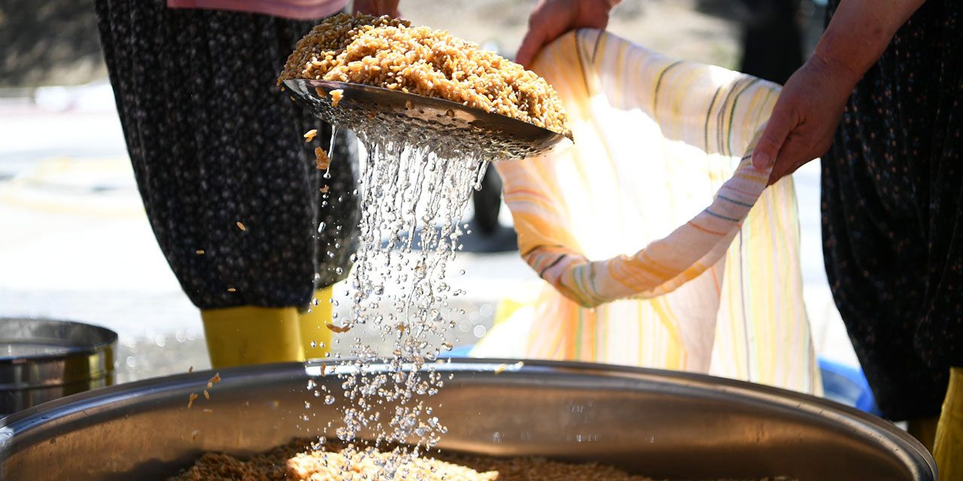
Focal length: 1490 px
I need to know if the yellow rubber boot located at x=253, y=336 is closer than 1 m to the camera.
No.
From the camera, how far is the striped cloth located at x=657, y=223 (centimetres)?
212.4 cm.
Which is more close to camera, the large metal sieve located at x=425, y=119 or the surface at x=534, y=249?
The large metal sieve located at x=425, y=119.
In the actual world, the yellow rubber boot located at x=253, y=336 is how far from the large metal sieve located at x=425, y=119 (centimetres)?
57.0 cm.
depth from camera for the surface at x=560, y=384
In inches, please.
73.6 in.
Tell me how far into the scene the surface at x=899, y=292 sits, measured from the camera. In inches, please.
79.7 in.
